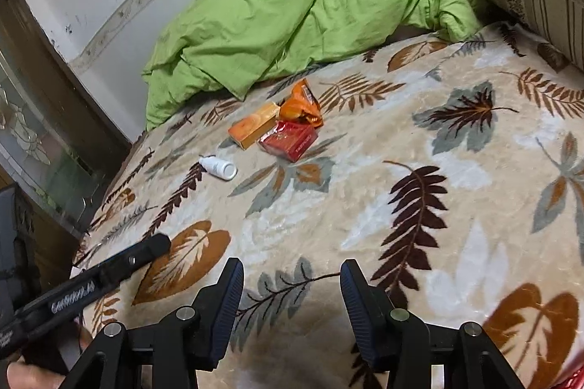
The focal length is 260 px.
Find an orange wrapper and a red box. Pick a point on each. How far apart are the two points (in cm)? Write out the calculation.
Orange wrapper: at (300, 107), depth ≈ 36.0 cm
Red box: at (287, 141), depth ≈ 35.9 cm
Gap in the image plane ≈ 5.6 cm
Depth gap = 36.0 − 35.9 = 0.1 cm
Straight-line distance = √(gap in the image plane² + depth gap²) = √(5.6² + 0.1²) = 5.6 cm
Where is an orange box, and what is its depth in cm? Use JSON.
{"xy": [259, 122], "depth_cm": 43.2}
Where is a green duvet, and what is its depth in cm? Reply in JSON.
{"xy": [298, 6], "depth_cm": 50.8}
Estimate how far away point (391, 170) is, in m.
0.26
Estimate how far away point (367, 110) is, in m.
0.36
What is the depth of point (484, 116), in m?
0.25
